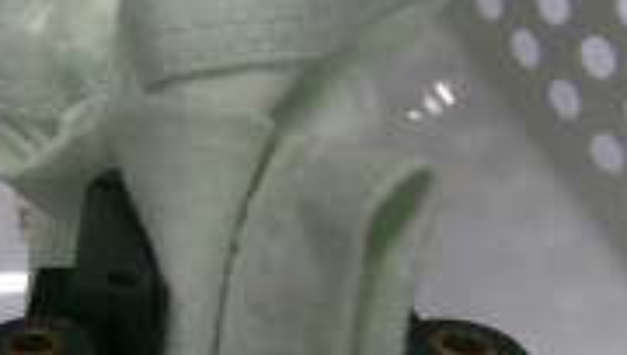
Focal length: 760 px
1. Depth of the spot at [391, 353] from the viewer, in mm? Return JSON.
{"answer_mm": 78}
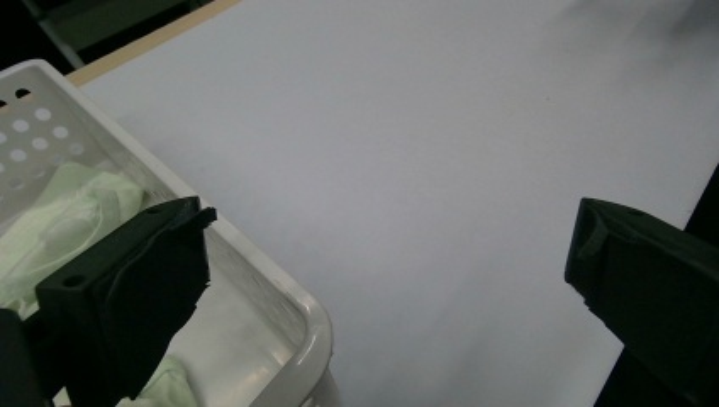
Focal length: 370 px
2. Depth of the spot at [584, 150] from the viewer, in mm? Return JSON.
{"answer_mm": 235}
